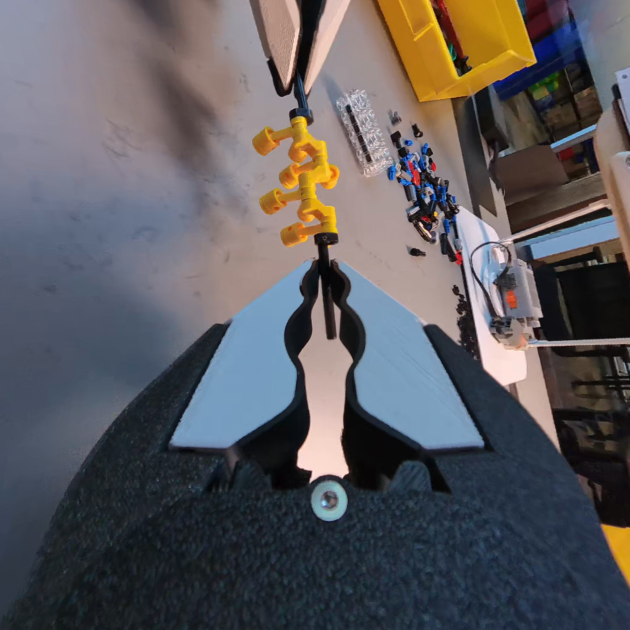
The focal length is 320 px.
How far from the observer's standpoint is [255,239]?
17.6 cm

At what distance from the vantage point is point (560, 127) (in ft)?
12.838

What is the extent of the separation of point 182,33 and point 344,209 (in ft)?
0.448

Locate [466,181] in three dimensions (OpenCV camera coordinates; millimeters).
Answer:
(220, -194, 439)

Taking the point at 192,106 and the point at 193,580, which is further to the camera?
the point at 192,106

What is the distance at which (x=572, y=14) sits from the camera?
124.53 inches

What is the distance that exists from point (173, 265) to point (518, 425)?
0.454 feet

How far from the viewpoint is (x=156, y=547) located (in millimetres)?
50

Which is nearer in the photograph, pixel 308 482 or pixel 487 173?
pixel 308 482

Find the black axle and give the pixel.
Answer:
(325, 287)

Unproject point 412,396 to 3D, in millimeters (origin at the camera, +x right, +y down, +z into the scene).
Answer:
(23, 19, 75)

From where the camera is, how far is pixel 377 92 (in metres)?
0.304

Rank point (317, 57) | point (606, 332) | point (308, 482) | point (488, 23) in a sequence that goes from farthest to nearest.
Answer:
1. point (606, 332)
2. point (488, 23)
3. point (308, 482)
4. point (317, 57)

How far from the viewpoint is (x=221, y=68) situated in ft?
0.586

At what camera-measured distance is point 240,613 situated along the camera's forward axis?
0.044m

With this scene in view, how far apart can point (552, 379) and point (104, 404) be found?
3942 millimetres

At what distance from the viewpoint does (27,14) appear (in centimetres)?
12.1

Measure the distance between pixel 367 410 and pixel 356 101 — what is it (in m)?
0.259
